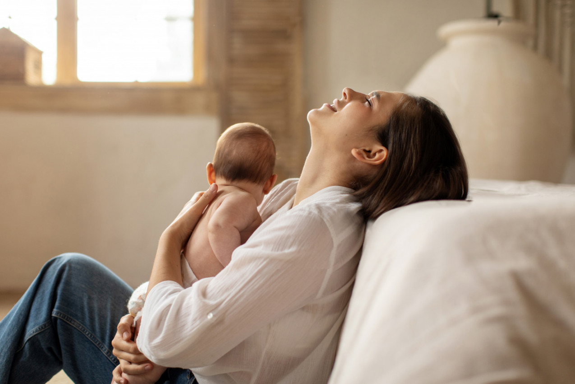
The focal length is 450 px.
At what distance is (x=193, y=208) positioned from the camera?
1.03m

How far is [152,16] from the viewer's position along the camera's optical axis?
9.00 feet

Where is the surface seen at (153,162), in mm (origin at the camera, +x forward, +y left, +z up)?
(2602, 769, 169)

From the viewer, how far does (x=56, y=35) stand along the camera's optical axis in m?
2.72

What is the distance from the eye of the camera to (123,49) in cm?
275

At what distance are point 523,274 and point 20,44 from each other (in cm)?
297

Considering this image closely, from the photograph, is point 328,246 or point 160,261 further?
point 160,261

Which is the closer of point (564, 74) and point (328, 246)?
point (328, 246)

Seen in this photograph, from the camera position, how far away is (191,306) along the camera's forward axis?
674mm

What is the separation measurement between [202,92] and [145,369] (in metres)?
1.95

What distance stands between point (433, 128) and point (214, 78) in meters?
1.95

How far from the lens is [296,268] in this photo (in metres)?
0.66

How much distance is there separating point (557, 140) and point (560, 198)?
1.79m

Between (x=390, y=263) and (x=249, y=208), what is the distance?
0.49 metres

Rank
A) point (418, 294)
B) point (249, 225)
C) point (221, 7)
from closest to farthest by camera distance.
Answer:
point (418, 294), point (249, 225), point (221, 7)

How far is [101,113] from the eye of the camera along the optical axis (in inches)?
101

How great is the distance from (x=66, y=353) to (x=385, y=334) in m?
0.84

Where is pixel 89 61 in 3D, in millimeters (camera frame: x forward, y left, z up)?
(2732, 1187, 785)

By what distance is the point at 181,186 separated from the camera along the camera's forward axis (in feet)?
8.56

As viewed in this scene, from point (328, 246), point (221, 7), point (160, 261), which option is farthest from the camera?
point (221, 7)

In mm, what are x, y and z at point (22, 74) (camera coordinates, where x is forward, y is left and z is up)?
(2643, 1541, 683)

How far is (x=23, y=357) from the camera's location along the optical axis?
1032mm

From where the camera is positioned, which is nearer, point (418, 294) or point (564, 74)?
point (418, 294)
